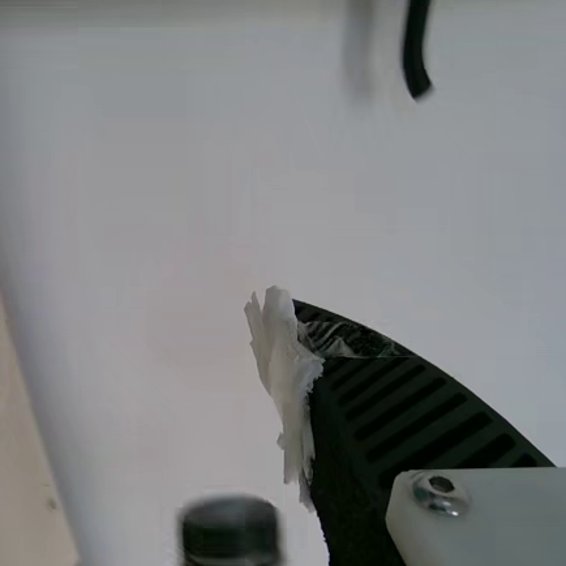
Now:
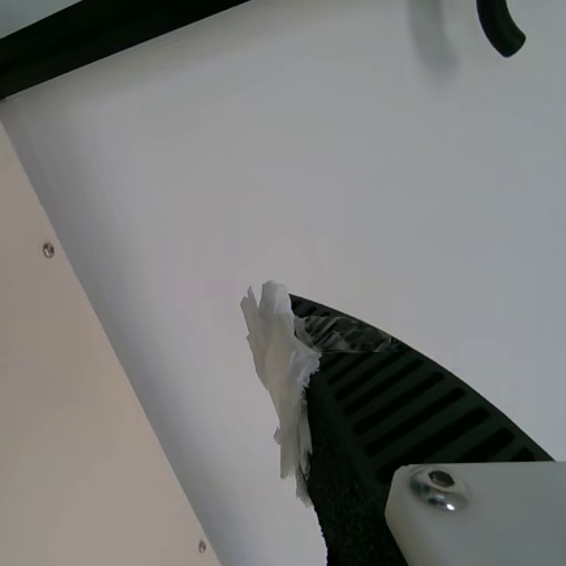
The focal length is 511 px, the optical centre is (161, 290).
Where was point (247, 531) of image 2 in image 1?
[98, 494]
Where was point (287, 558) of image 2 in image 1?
[131, 524]
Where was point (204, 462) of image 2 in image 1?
[69, 422]
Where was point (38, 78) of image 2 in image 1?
out of view
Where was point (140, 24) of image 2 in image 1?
out of view
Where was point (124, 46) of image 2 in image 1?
out of view
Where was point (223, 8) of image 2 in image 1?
out of view
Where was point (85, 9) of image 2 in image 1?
out of view
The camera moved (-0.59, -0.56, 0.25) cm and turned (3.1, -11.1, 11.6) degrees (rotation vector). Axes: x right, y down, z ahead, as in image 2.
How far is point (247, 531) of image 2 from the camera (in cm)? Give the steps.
In image 1: (98, 494)
Lens distortion: small
Without the rotation = (98, 494) rotated by (-3.1, 11.1, -11.6) degrees = (243, 526)
Disparity in y = 526 - 531 = -5 px, too small to triangulate
Estimated depth ≈ 64.7 cm
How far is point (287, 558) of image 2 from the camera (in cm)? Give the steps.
In image 1: (131, 524)
Lens distortion: small
Without the rotation = (131, 524) rotated by (-3.1, 11.1, -11.6) degrees = (283, 554)
Disparity in x = 283 - 287 = -4 px, too small to triangulate
Estimated depth ≈ 65.7 cm
